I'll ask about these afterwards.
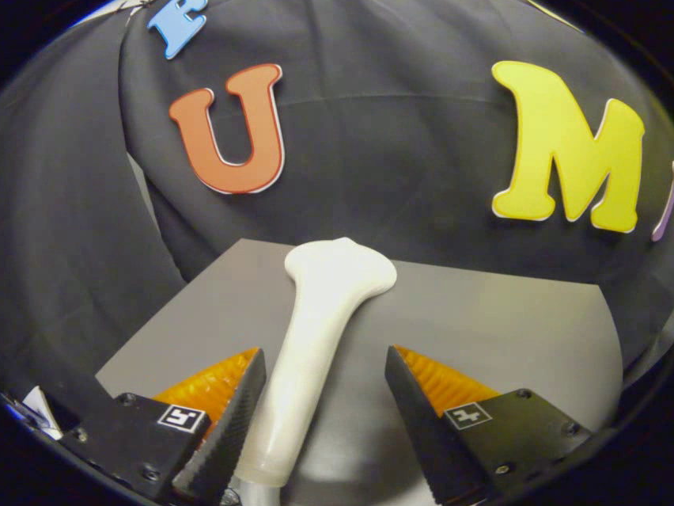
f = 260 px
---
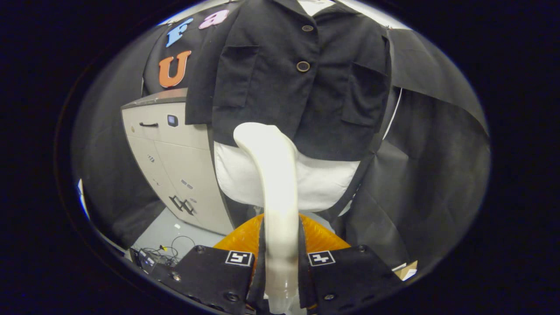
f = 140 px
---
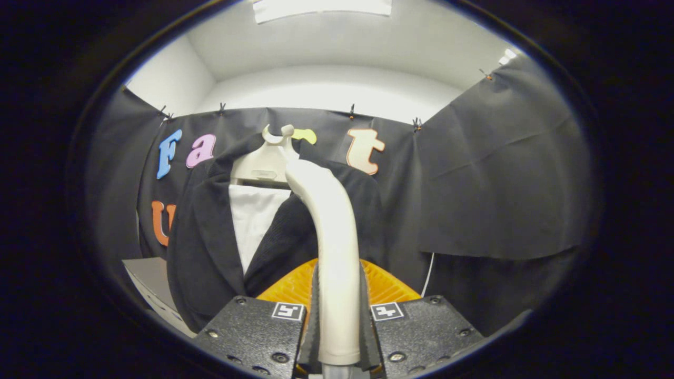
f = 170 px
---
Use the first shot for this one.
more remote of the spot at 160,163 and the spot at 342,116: spot at 160,163
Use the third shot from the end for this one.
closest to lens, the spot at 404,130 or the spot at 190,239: spot at 404,130
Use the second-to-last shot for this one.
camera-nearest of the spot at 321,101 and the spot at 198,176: spot at 321,101
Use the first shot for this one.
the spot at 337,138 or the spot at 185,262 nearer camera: spot at 337,138
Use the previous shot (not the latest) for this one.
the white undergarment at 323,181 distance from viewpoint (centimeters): 31.4
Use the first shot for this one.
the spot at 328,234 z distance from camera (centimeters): 48.4
